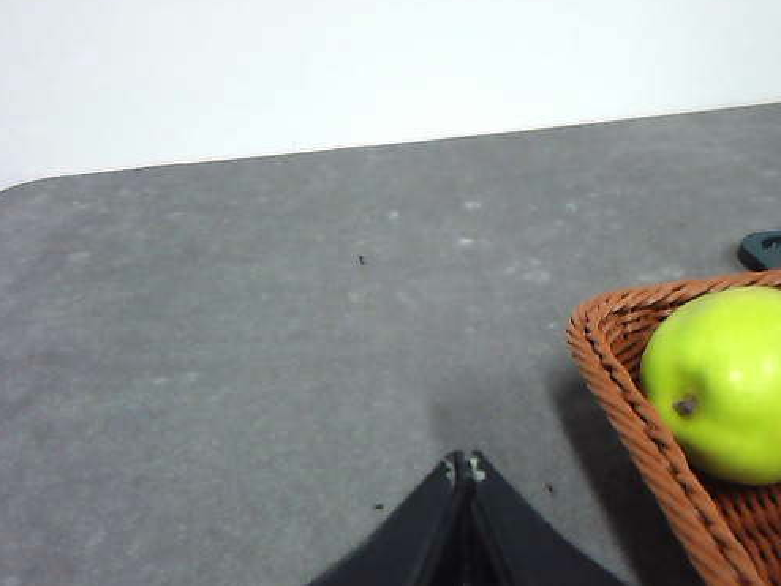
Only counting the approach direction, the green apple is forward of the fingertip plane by 0.12 m.
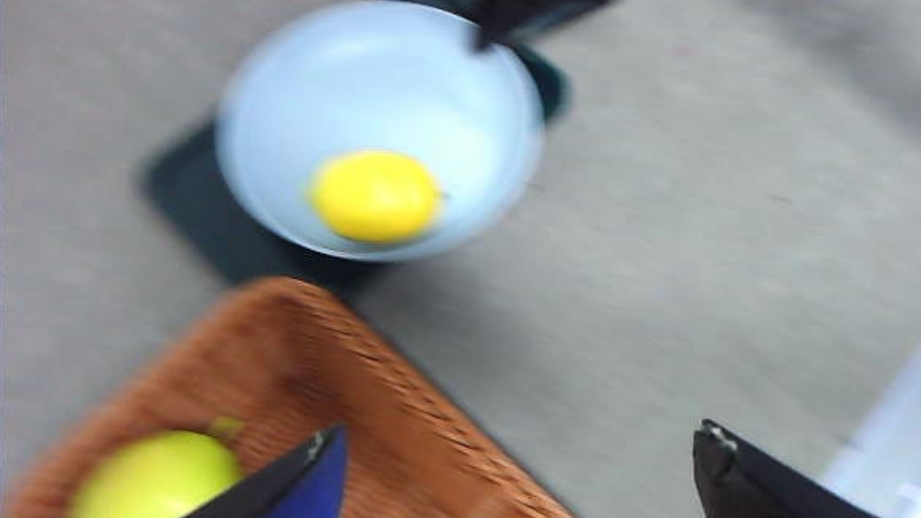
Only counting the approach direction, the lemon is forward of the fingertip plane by 0.32 m.
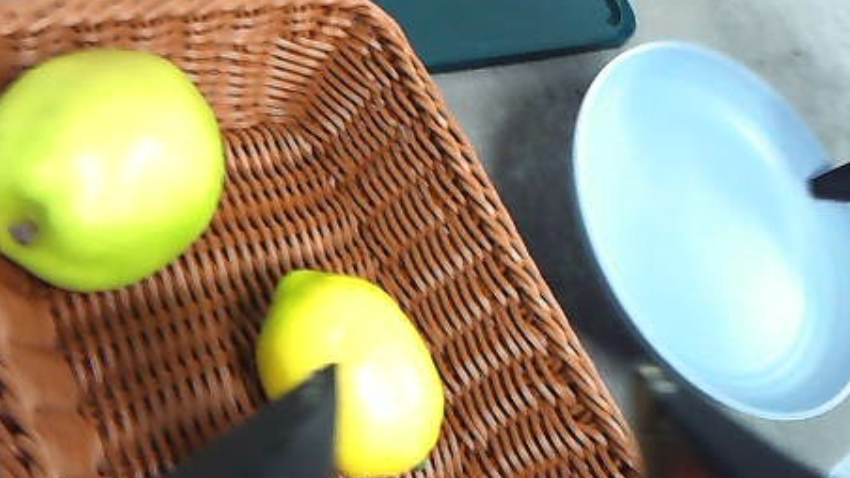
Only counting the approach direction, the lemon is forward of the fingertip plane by 0.14 m.
